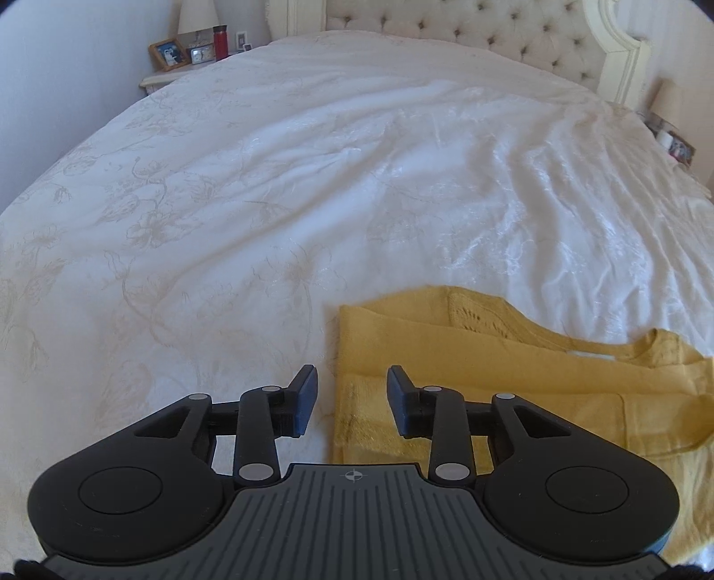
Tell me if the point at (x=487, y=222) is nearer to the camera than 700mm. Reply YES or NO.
YES

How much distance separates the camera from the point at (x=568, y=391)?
About 202mm from the camera.

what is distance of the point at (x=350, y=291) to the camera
I'd estimate 250mm.

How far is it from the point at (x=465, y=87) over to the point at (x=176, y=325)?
767mm

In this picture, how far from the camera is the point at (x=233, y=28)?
It's roughly 1124mm from the lens.

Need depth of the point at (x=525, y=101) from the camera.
That's 648mm.

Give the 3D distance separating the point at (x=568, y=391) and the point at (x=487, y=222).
My estimate is 188mm.

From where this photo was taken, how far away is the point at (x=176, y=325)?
About 217mm from the camera.

